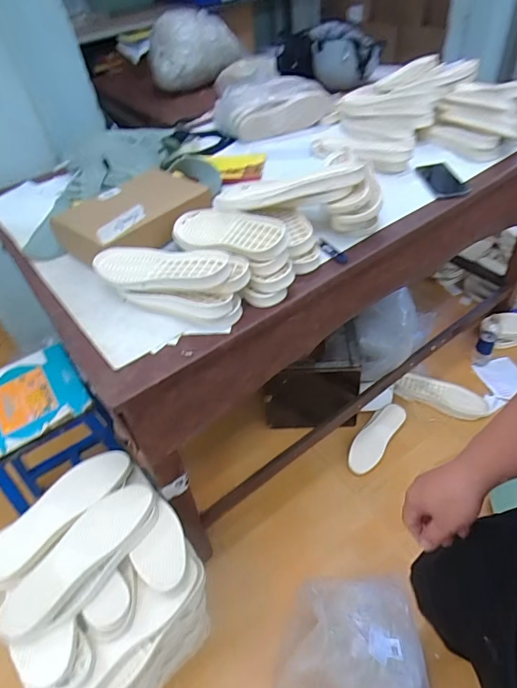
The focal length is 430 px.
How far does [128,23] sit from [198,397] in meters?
2.03

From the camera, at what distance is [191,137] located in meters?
1.29

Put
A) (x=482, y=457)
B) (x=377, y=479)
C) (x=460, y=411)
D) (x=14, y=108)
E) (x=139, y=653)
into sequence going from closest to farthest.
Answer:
(x=482, y=457)
(x=139, y=653)
(x=14, y=108)
(x=377, y=479)
(x=460, y=411)

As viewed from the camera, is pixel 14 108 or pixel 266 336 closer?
pixel 266 336

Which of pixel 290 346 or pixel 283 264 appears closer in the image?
pixel 283 264

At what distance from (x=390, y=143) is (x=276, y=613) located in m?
1.24

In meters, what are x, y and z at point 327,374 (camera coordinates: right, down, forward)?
(0.201, 0.088, 1.263)

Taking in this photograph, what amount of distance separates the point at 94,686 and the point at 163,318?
60.1 centimetres

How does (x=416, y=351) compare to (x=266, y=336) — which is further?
(x=416, y=351)

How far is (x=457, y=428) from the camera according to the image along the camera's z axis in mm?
1368

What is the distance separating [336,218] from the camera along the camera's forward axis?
0.84 meters

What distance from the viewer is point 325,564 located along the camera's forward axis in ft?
3.69

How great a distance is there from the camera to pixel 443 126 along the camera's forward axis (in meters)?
1.14

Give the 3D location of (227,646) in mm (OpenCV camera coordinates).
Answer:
(-74, 725, 1039)

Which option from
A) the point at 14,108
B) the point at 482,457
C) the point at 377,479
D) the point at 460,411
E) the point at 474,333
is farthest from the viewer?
the point at 474,333

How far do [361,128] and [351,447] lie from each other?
3.043ft

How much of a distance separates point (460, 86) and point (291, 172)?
1.734 feet

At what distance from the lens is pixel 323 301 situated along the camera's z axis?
865 mm

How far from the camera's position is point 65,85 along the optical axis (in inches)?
43.54

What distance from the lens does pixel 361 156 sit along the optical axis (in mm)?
1065

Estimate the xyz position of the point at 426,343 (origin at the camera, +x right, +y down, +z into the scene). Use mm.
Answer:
(546, -1, 1414)

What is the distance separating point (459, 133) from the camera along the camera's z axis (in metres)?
1.10

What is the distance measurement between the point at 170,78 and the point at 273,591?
1.74 meters
